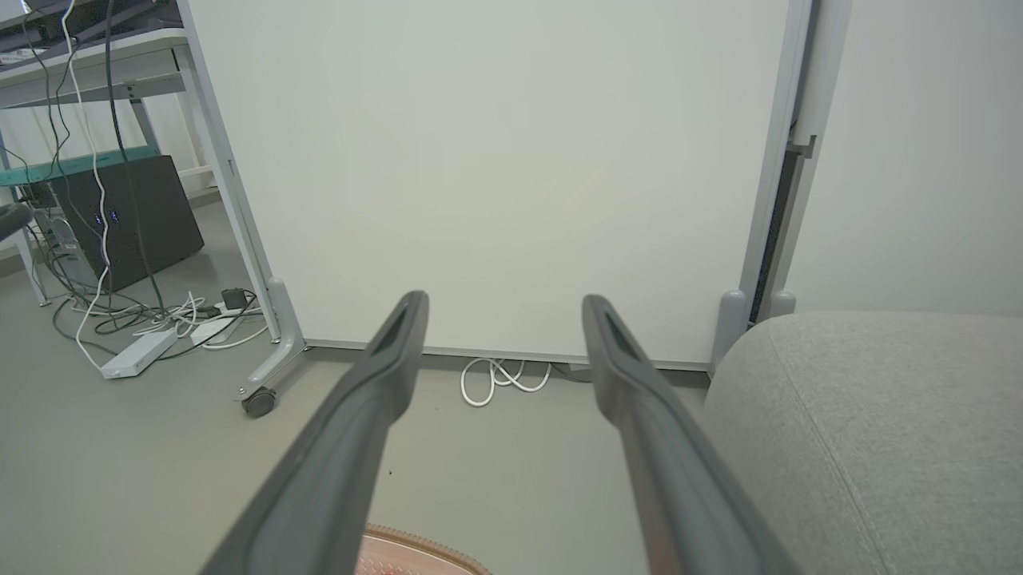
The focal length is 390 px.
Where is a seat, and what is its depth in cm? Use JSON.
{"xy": [871, 430], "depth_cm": 27.2}
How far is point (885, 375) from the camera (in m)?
0.31
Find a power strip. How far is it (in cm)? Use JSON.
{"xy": [141, 350], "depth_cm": 106.1}
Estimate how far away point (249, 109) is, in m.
0.72
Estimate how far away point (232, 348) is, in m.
1.09
